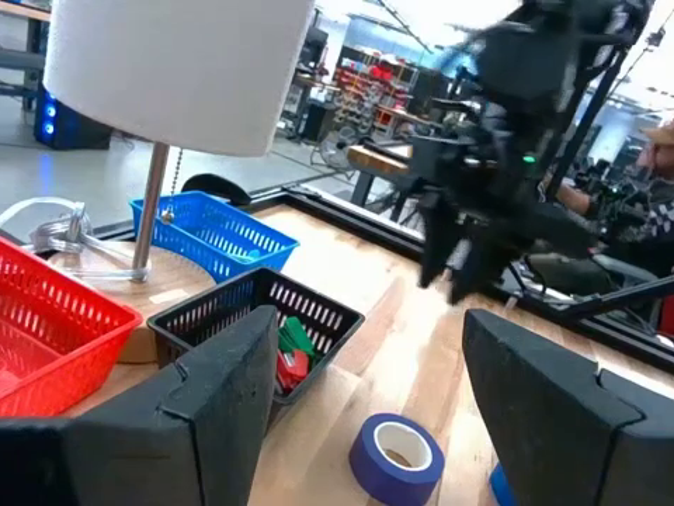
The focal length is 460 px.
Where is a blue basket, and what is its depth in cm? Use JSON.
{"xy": [233, 238], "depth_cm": 54.5}
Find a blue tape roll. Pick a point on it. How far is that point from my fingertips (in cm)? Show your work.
Where the fingertips would meet: pixel (374, 337), depth ≈ 11.0 cm
Blue tape roll: pixel (399, 482), depth ≈ 29.7 cm
Forward = object depth − fingertip depth = 29.7 − 11.0 = 18.7 cm
Right of the fingertips ≈ 3.4 cm
Down from the fingertips ≈ 12.9 cm
Straight-line distance = √(forward² + right² + down²) = √(18.7² + 3.4² + 12.9²) = 23.0 cm
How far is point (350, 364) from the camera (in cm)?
44.4
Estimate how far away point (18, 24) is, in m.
3.28
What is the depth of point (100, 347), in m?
0.27
